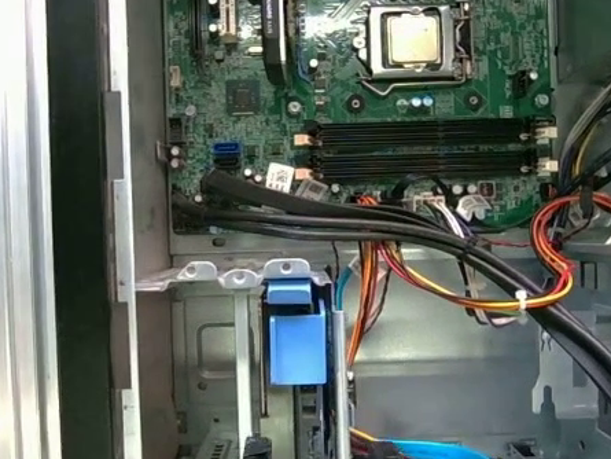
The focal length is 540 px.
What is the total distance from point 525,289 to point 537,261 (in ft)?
0.278

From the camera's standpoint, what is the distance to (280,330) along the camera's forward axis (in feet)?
0.669

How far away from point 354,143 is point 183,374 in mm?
186

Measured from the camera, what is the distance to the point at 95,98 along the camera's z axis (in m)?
0.188

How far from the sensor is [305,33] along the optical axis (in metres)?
0.344

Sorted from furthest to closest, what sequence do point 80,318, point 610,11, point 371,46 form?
1. point 371,46
2. point 610,11
3. point 80,318

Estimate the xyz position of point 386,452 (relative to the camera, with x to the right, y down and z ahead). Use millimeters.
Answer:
(21, 58, 140)

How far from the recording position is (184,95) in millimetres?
342

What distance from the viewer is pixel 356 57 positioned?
344mm

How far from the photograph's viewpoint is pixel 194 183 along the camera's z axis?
340 mm

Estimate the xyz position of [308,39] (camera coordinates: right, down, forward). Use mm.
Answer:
(2, -120, 343)

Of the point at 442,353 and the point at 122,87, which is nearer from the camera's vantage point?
the point at 122,87

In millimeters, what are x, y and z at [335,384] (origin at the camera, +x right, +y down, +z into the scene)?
(12, 61, 214)

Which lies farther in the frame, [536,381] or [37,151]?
[37,151]

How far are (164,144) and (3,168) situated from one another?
11.9cm

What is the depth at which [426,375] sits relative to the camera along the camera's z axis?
35.9cm

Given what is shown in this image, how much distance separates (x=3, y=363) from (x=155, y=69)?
22.1cm

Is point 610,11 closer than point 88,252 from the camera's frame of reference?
No

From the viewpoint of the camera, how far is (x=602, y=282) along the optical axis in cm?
29.5

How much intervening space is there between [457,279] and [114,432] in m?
0.242

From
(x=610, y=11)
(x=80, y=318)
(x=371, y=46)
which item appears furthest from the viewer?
(x=371, y=46)

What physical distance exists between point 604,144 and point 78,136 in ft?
1.041

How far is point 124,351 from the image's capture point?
192 mm
